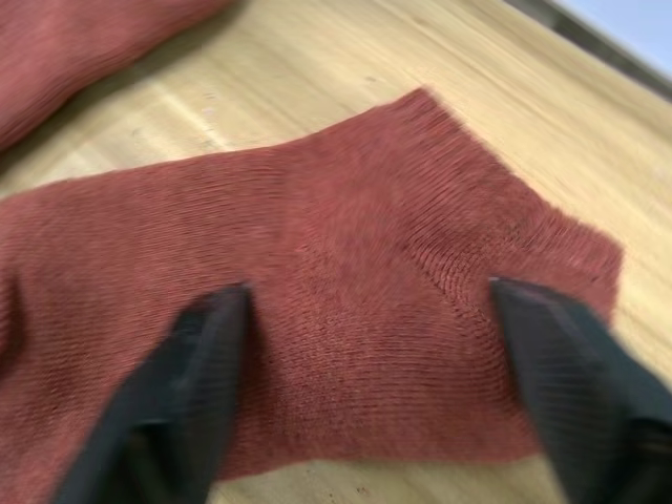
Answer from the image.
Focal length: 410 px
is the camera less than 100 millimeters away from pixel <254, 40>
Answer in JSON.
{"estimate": false}
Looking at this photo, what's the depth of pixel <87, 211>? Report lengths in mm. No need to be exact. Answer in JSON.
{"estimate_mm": 116}
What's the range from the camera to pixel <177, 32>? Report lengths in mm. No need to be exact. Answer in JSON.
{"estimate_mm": 148}
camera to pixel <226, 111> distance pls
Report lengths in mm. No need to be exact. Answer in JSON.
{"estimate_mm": 141}
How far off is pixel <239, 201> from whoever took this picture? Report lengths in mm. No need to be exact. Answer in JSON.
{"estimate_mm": 117}
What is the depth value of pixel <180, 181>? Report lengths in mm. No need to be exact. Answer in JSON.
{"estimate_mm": 121}
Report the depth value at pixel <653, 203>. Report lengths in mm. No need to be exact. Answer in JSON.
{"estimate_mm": 128}
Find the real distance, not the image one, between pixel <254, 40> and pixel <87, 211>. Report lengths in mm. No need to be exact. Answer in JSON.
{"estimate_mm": 86}
